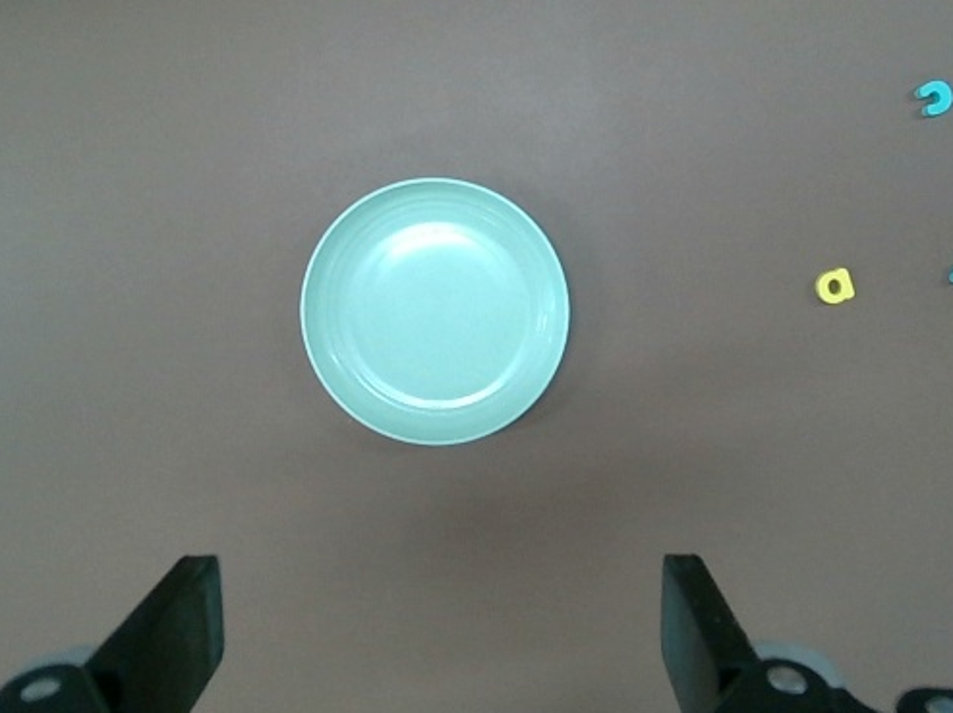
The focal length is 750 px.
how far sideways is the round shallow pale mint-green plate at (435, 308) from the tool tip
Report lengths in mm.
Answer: 32mm left.
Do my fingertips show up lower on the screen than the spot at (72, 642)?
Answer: No.
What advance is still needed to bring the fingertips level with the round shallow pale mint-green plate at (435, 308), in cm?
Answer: 40.6cm.
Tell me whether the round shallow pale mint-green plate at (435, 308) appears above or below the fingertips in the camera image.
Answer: Above.
